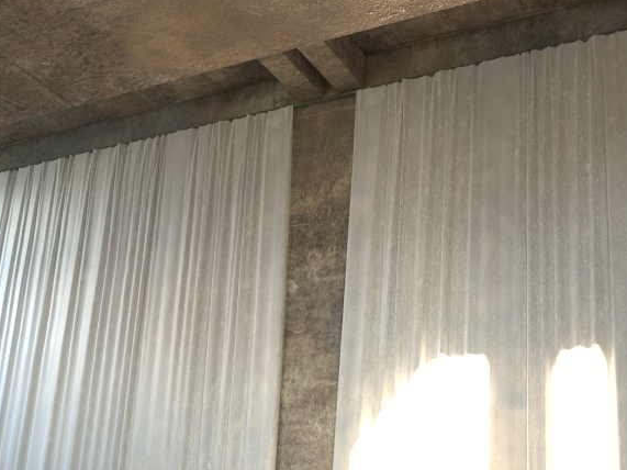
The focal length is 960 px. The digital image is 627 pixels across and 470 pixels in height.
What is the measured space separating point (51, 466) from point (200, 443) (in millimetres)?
2976

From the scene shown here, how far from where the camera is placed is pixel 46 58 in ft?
17.2

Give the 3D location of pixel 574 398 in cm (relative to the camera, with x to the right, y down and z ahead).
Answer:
(308, 194, 1160)

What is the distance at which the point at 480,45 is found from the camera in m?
14.3

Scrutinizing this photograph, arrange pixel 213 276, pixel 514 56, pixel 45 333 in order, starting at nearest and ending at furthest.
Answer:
pixel 514 56, pixel 213 276, pixel 45 333

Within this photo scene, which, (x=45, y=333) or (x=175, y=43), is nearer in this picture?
(x=175, y=43)

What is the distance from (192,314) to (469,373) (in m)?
4.60

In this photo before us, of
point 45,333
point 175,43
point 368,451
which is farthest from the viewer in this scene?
point 45,333

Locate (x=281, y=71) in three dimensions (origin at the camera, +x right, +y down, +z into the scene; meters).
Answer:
(-0.49, -2.44, 14.68)

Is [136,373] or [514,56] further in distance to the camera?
[136,373]

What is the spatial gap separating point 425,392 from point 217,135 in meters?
5.79

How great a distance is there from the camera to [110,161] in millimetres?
16858

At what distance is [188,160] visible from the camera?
52.4ft

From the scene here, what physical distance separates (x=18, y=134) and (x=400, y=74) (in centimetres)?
776

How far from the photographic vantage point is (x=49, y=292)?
16.5m

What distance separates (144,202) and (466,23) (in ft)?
19.2

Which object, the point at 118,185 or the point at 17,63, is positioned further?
the point at 118,185

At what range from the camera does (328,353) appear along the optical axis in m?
13.6

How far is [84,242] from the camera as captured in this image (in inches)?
649

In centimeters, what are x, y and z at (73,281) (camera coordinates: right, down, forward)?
(-410, 79, 1620)

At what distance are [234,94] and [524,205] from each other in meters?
5.63

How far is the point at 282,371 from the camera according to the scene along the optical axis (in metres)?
13.8

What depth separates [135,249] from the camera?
52.0 ft
